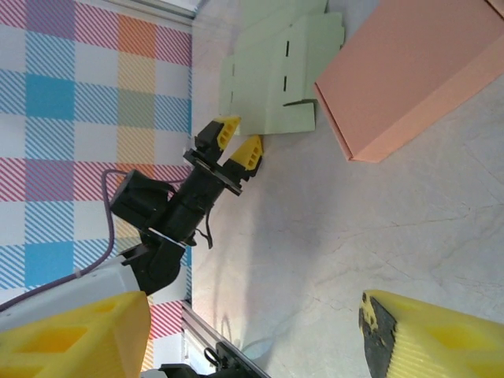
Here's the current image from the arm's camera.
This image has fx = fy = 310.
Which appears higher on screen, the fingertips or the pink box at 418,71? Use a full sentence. The pink box at 418,71 is higher in the camera image.
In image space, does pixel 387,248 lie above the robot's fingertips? Yes.
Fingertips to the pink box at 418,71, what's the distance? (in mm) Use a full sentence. The distance from the fingertips to the pink box at 418,71 is 236 millimeters.
